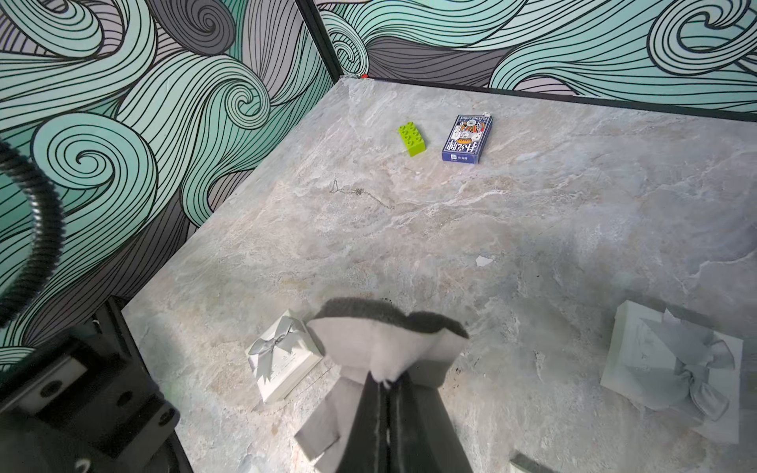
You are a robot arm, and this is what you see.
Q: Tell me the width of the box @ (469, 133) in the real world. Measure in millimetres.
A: 62 millimetres
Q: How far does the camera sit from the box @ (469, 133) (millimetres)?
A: 448 millimetres
